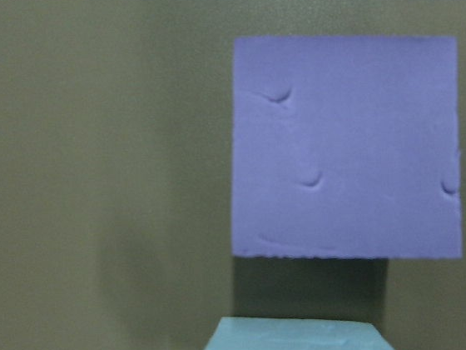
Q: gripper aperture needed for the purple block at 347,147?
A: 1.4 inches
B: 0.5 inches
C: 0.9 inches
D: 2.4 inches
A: D
